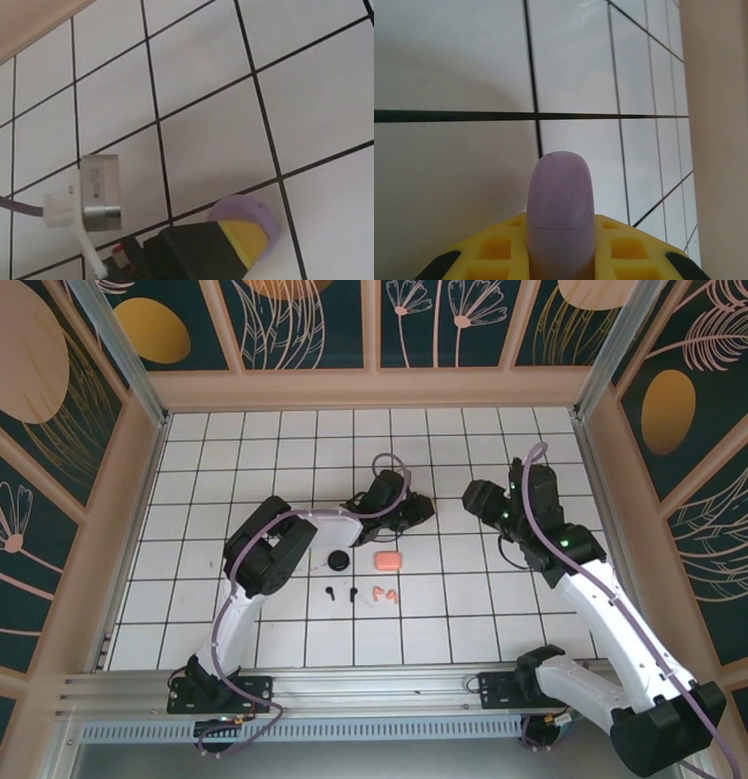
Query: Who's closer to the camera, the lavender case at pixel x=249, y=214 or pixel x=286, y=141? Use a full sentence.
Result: Out of the lavender case at pixel x=249, y=214 and pixel x=286, y=141, closest to the camera is the lavender case at pixel x=249, y=214.
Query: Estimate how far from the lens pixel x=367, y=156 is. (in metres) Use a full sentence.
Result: The photo places pixel x=367, y=156 at a depth of 0.327 metres.
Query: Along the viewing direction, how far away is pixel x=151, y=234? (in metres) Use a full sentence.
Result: In this image, the depth of pixel x=151, y=234 is roughly 0.403 metres.
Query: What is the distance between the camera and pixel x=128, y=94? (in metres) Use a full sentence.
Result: The photo places pixel x=128, y=94 at a depth of 0.488 metres.
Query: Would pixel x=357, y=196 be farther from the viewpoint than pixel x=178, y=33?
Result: No
